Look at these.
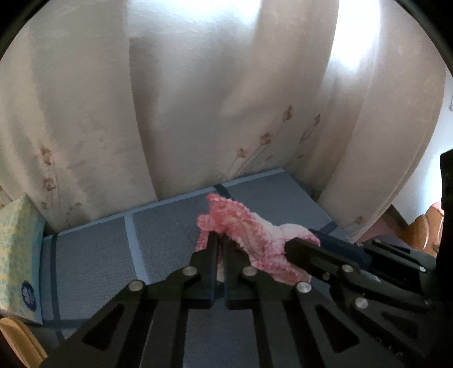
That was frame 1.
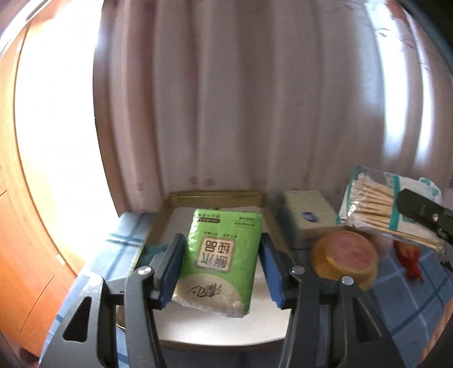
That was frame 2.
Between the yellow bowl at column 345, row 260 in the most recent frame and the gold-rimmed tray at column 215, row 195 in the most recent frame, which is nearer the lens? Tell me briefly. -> Closer: the yellow bowl
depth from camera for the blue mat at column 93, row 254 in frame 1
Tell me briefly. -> Depth: 0.118 m.
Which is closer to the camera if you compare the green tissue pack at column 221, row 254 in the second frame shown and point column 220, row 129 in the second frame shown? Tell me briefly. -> Looks like the green tissue pack at column 221, row 254 in the second frame shown.
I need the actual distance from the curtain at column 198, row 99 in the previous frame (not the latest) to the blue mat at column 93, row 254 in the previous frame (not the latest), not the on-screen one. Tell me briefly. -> My estimate is 0.156 m.
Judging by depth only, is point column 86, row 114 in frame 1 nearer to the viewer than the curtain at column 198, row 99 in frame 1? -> yes
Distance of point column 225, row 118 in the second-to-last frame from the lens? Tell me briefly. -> About 0.121 m.
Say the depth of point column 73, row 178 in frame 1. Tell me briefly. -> Roughly 0.093 m from the viewpoint.
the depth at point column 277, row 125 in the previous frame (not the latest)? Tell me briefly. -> 0.144 m or so.
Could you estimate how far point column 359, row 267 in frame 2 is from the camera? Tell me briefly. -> The camera is 0.164 m from point column 359, row 267 in frame 2.
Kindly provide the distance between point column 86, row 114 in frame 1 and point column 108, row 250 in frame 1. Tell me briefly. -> Estimated: 0.113 m.
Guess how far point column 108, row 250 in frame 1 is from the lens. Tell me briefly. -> Roughly 0.125 m.
